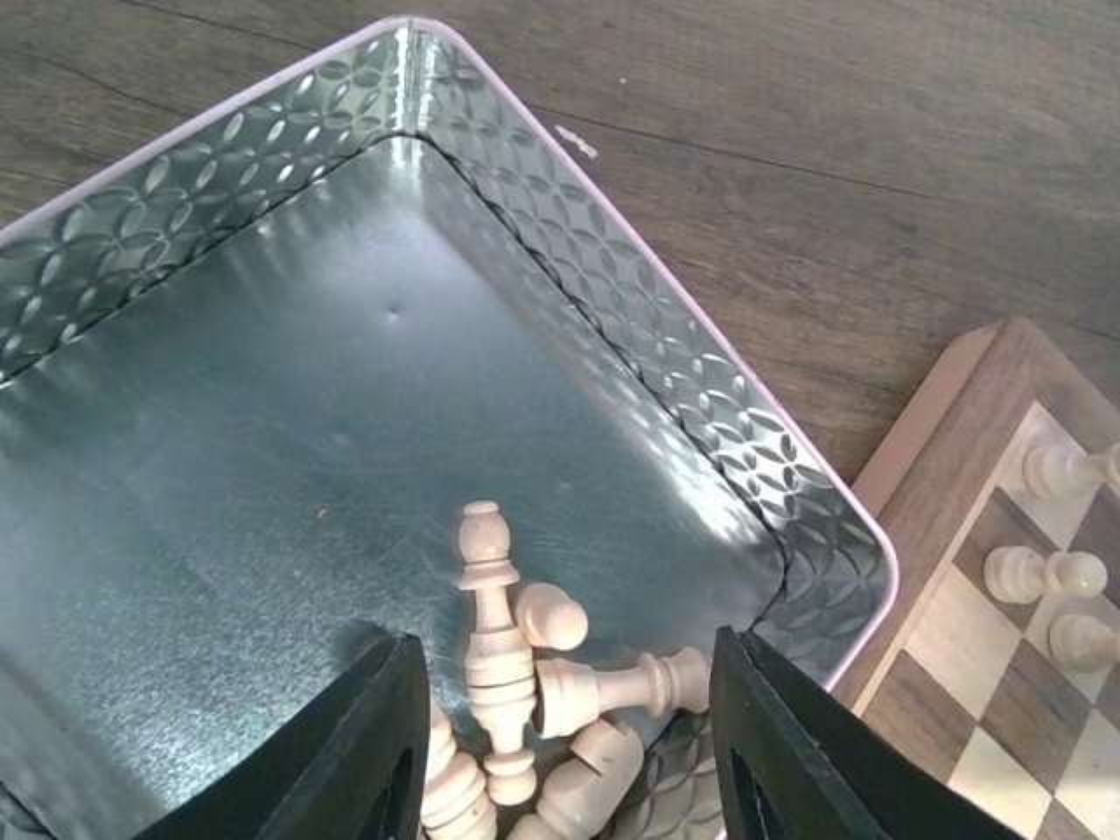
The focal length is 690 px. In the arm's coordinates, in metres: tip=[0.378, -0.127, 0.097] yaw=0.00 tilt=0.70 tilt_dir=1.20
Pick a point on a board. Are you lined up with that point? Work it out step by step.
Board: pixel (963, 686)
Where the gripper would land if lowered straight down: (487, 635)
Gap right in the picture ≈ 0.129 m
Gap up in the picture ≈ -0.018 m
Picture right, in the arm's axes = (cos(yaw), sin(yaw)) = (cos(0.00), sin(0.00)) = (1.000, 0.000)
Picture up, in the arm's axes = (-sin(yaw), cos(yaw)) = (0.000, 1.000)
Move = gap right · picture right + gap up · picture up = 0.129 · (1.000, 0.000) + (-0.018) · (0.000, 1.000) = (0.129, -0.018) m
Goal = tip + move = (0.378, -0.127) + (0.129, -0.018) = (0.507, -0.145) m
Distance to move = √(0.129² + (-0.018)²) = 0.130 m
Lined up (within 0.02 m)? 0.130 ≥ 0.02, so no
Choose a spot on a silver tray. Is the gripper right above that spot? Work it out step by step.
Silver tray: pixel (347, 310)
Where the gripper would land if lowered straight down: (487, 635)
Gap right in the picture ≈ -0.035 m
Gap up in the picture ≈ 0.081 m
Picture right, in the arm's axes = (cos(yaw), sin(yaw)) = (cos(0.00), sin(0.00)) = (1.000, 0.000)
Picture up, in the arm's axes = (-sin(yaw), cos(yaw)) = (0.000, 1.000)
Move = gap right · picture right + gap up · picture up = -0.035 · (1.000, 0.000) + 0.081 · (0.000, 1.000) = (-0.035, 0.081) m
Goal = tip + move = (0.378, -0.127) + (-0.035, 0.081) = (0.343, -0.046) m
Distance to move = √((-0.035)² + 0.081²) = 0.088 m
Lined up (within 0.02 m)? 0.088 ≥ 0.02, so no
